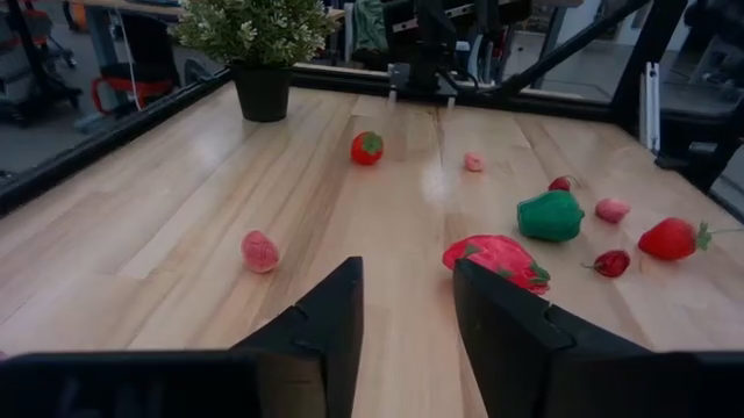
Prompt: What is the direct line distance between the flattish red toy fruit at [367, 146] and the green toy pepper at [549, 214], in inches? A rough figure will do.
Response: 8 in

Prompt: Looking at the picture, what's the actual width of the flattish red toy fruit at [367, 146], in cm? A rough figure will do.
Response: 4 cm

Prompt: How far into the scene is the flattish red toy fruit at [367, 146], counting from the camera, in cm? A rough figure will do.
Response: 45 cm

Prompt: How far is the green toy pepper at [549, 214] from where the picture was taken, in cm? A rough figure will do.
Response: 34 cm

